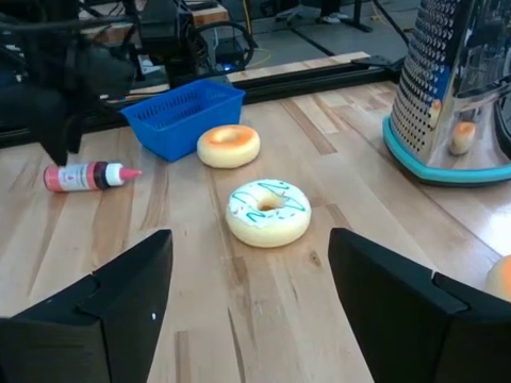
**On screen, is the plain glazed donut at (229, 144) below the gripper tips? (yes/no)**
no

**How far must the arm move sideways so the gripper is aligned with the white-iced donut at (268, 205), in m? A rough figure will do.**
right: 0.03m

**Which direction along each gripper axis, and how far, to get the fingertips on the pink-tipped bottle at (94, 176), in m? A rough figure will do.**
left: 0.17m / down: 0.08m / forward: 0.30m

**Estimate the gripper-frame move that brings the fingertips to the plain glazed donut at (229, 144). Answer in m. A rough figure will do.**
left: 0.01m / down: 0.04m / forward: 0.33m

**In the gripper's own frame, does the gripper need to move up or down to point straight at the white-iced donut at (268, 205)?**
down

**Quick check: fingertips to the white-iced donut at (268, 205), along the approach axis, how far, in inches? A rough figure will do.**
9in

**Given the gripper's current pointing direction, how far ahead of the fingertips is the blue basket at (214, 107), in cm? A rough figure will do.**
38cm

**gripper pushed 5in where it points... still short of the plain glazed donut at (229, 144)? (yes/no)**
yes

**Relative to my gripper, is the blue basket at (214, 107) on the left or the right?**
left

